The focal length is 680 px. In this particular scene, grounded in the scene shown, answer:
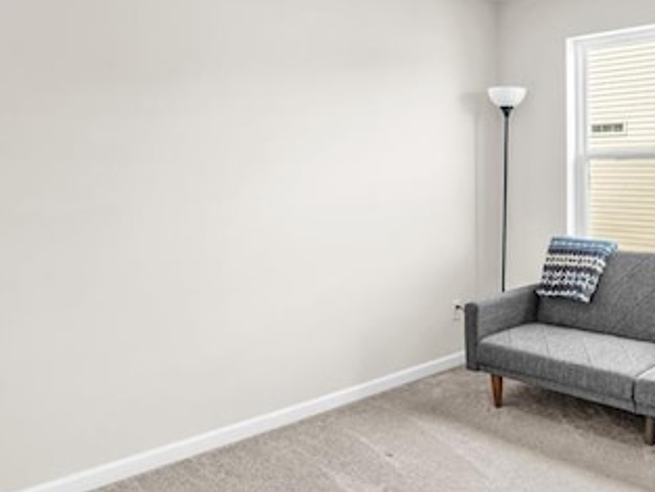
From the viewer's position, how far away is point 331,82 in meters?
3.72

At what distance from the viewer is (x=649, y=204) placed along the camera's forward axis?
12.7 feet

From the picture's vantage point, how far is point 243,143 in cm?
344

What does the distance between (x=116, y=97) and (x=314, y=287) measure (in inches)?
55.2

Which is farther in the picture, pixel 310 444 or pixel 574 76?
pixel 574 76

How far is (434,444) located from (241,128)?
5.84 ft

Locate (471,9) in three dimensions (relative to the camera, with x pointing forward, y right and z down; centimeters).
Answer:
(438, 97, -160)

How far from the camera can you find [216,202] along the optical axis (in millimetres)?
3383

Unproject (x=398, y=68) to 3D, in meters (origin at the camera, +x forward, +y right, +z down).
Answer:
(4.02, 0.43, -1.08)

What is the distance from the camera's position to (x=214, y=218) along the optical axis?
133 inches

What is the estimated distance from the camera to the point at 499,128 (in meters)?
4.57

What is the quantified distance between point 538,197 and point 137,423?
2715 millimetres

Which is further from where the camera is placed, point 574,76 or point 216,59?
point 574,76

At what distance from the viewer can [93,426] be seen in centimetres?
315

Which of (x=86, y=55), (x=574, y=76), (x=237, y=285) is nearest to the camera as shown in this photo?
(x=86, y=55)

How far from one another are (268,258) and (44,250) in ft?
3.38

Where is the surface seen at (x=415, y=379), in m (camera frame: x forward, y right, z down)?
(4.27, 0.56, 0.82)

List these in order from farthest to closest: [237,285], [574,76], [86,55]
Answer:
[574,76] → [237,285] → [86,55]

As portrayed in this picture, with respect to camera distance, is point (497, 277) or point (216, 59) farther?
point (497, 277)

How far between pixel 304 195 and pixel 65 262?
118 centimetres

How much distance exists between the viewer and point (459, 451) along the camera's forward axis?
126 inches

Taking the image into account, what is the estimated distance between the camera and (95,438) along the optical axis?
3163 millimetres

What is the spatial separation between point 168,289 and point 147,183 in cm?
49
